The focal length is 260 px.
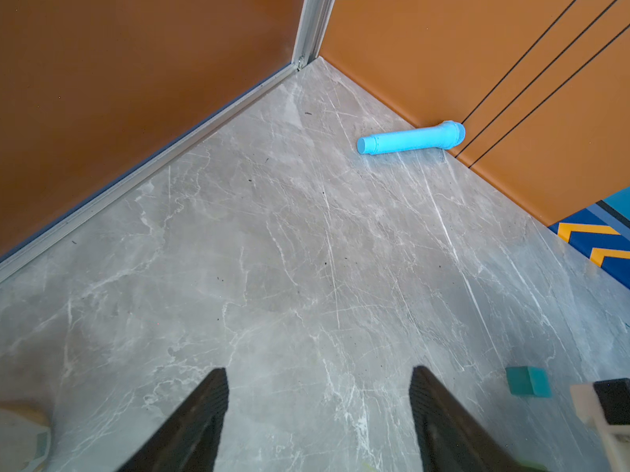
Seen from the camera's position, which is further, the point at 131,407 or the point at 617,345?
the point at 617,345

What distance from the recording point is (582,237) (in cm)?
53.1

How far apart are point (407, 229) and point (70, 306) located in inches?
15.72

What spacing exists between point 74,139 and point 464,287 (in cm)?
50.5

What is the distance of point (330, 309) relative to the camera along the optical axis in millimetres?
311

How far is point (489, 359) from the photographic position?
0.35 metres

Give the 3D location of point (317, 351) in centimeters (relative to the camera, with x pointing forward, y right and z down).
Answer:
(28.7, 0.3, 11.6)

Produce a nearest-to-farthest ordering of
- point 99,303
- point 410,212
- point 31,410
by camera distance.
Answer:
point 31,410 < point 99,303 < point 410,212

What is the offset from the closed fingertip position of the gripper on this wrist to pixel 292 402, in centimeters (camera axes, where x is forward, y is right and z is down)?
(16.6, -2.2, 10.2)

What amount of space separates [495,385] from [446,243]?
0.610ft

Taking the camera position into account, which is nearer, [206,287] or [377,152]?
[206,287]

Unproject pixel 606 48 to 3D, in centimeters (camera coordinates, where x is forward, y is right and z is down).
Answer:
(35.5, 40.6, -24.3)

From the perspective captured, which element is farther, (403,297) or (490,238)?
(490,238)

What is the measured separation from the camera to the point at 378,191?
418mm

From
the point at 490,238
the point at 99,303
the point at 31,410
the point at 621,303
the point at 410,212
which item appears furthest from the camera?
the point at 621,303

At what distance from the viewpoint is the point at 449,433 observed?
0.07 m

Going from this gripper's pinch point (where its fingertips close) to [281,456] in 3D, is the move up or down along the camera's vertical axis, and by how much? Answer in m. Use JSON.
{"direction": "down", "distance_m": 0.135}

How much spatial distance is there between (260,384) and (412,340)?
0.18 meters

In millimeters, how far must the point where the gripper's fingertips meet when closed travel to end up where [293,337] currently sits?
199

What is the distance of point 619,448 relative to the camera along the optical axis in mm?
200

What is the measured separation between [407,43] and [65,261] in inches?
22.64

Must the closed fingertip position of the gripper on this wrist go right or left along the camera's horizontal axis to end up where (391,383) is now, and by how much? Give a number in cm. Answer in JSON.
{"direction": "right", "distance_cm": 8.4}

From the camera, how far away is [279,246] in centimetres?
32.6

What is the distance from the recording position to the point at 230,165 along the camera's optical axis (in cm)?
35.5

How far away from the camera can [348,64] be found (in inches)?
21.45

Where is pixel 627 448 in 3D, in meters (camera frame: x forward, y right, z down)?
(0.198, 0.237, 0.151)

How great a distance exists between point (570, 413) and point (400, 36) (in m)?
0.60
